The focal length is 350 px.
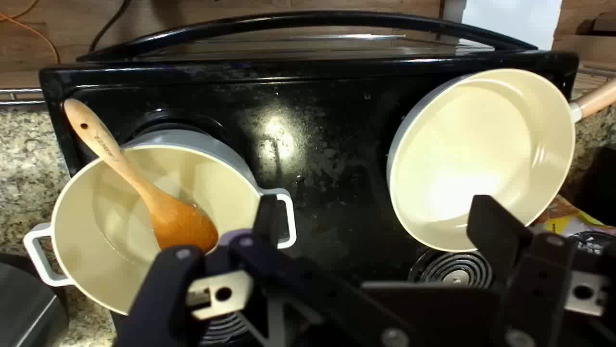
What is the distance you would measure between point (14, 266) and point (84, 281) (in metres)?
0.245

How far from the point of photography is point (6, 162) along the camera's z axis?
1.702 ft

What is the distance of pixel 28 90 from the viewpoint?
0.484 m

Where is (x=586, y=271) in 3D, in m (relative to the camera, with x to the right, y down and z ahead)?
(0.088, 0.031, 0.112)

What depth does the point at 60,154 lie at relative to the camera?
1.728 ft

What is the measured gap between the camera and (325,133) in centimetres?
52.8

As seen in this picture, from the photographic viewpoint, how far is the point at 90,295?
42.5 cm

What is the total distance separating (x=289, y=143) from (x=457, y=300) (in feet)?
1.464

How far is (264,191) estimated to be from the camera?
502 mm

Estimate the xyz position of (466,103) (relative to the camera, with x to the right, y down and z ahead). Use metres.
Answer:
(0.240, -0.108, 0.542)

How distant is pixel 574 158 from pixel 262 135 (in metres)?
0.658

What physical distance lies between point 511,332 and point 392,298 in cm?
2.8

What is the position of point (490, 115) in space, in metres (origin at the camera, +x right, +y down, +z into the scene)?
(0.284, -0.093, 0.557)

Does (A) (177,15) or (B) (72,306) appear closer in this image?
(B) (72,306)

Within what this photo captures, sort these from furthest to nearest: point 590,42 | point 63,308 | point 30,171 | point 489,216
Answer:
point 590,42
point 63,308
point 30,171
point 489,216

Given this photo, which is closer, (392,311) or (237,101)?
(392,311)

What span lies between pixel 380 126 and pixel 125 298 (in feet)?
1.400

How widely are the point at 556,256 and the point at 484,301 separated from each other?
0.033 m

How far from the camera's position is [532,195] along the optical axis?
593mm

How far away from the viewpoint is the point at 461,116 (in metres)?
0.550

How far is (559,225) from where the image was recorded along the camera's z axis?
0.674 meters

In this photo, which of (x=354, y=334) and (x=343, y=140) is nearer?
(x=354, y=334)

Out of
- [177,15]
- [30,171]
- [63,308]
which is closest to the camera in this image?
[30,171]
